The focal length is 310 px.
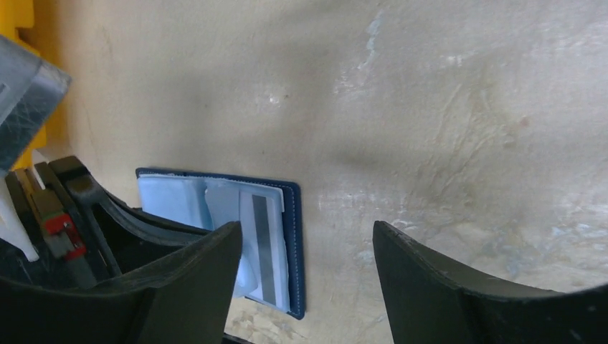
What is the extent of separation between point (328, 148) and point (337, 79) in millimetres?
40

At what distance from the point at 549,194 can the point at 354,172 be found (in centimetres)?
9.4

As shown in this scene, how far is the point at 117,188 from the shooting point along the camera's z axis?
30.3 cm

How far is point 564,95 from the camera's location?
0.424ft

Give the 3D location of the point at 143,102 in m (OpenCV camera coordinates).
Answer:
(-0.136, -0.060, 0.253)

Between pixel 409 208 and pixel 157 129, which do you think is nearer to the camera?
pixel 409 208

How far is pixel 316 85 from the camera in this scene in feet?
0.589

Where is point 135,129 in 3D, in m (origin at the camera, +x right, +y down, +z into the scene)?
(-0.151, -0.041, 0.266)

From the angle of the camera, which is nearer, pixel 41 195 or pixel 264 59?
pixel 41 195

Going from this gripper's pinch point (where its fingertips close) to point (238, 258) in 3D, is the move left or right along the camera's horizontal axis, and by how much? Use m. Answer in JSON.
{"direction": "left", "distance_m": 0.030}

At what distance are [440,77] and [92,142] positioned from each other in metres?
0.316

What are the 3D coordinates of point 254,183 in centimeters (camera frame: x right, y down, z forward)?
(-3.8, 0.5, 21.8)

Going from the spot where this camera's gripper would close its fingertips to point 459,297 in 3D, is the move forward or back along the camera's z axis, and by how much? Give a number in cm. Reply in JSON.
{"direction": "back", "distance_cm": 8.4}

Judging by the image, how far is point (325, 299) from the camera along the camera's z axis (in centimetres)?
22.0

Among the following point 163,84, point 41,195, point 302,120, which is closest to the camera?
point 41,195

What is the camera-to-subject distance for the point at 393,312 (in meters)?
0.114

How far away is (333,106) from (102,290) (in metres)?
0.143

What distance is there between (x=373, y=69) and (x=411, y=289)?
11.3 centimetres

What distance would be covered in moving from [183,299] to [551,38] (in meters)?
0.166

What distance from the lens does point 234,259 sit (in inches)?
5.24

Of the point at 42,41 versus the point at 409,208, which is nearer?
the point at 409,208

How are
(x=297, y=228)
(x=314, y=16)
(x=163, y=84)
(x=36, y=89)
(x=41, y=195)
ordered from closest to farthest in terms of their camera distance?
(x=36, y=89) < (x=41, y=195) < (x=314, y=16) < (x=297, y=228) < (x=163, y=84)

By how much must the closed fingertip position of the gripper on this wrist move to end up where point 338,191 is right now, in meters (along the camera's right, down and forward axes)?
(0.019, -0.017, 0.043)

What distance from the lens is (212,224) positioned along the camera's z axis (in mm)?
244

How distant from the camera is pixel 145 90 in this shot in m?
0.248

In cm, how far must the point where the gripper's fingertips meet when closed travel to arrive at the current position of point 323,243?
6.2

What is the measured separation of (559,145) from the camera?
134mm
